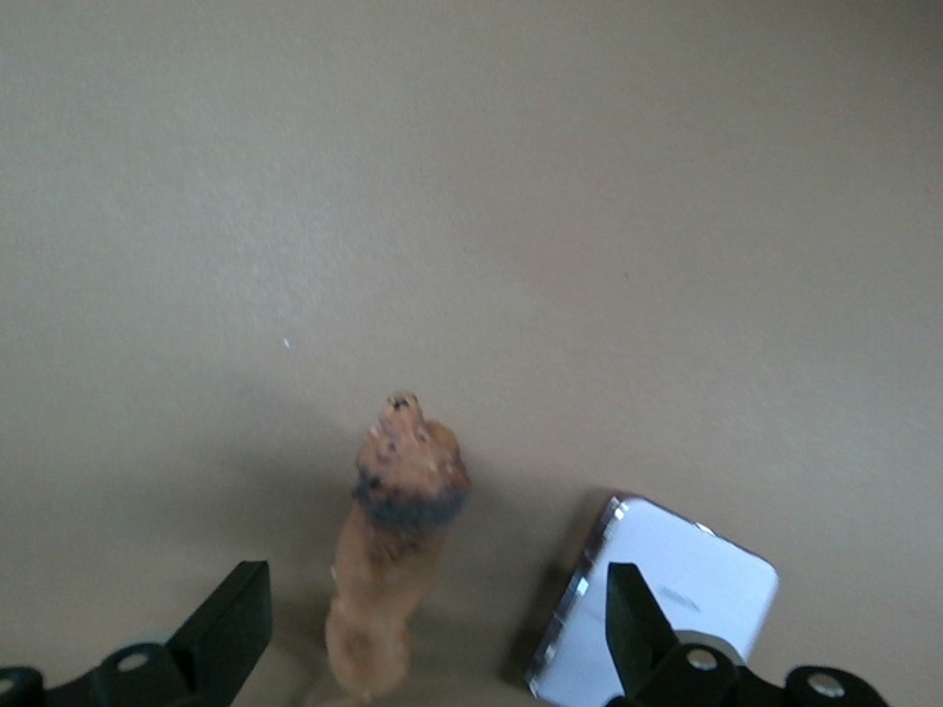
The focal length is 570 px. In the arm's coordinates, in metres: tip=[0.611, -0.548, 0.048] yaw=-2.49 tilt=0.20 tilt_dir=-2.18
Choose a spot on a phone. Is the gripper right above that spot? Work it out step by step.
Phone: at (712, 588)
Spot straight below the gripper: (435, 559)
Error right in the image ≈ 0.110 m
Error up in the image ≈ -0.030 m
Image right, in the arm's axes = (cos(yaw), sin(yaw)) = (cos(-2.49), sin(-2.49)) = (-0.795, -0.606)
Image up, in the arm's axes = (-sin(yaw), cos(yaw)) = (0.606, -0.795)
Move = error right × image right + error up × image up = 0.110 × (-0.795, -0.606) + (-0.030) × (0.606, -0.795) = (-0.106, -0.043) m
Goal = tip + move = (0.611, -0.548) + (-0.106, -0.043) = (0.505, -0.591) m
Length of the move = √((-0.106)² + (-0.043)²) = 0.114 m
Lined up (within 0.02 m)? 0.114 ≥ 0.02, so no
